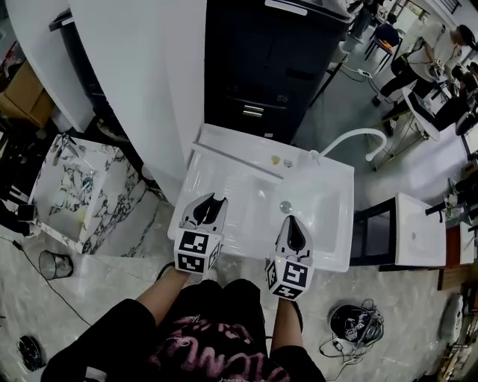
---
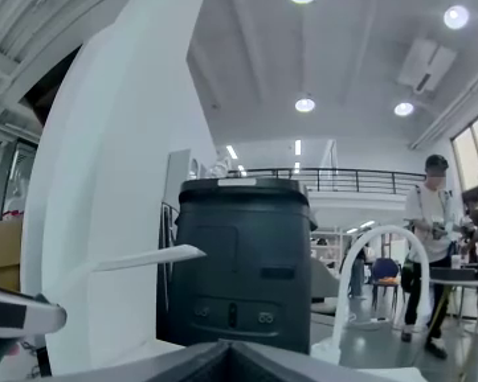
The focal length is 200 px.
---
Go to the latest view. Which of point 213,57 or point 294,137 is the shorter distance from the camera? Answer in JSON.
{"estimate": "point 213,57"}
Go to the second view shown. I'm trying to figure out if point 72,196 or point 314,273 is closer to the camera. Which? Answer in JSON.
{"estimate": "point 72,196"}
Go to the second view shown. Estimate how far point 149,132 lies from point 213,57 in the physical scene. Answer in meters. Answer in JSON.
{"estimate_m": 5.47}
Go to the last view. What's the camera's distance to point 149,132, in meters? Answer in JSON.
{"estimate_m": 0.54}
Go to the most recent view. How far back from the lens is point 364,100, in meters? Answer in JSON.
{"estimate_m": 5.18}
